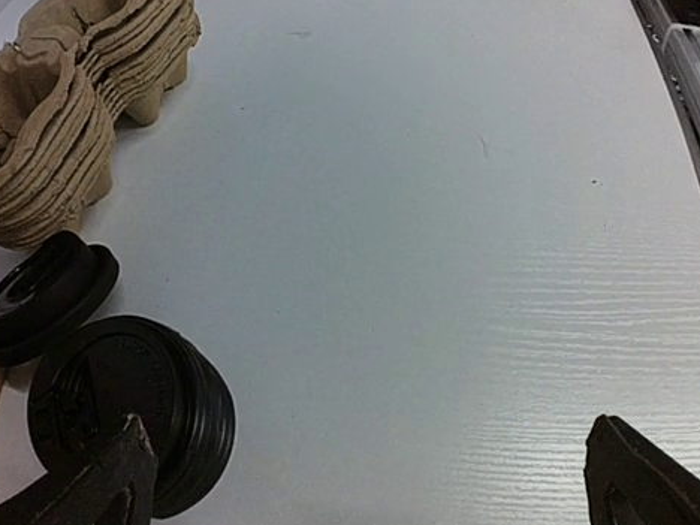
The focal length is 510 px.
> If you had to nudge the black lid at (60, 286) into the gripper's reach, which direction, left or right, in the camera frame would you nudge it?
right
> Would the left arm have the shorter reach to the black lid, if arms stood at the photo's left and right edges?
yes
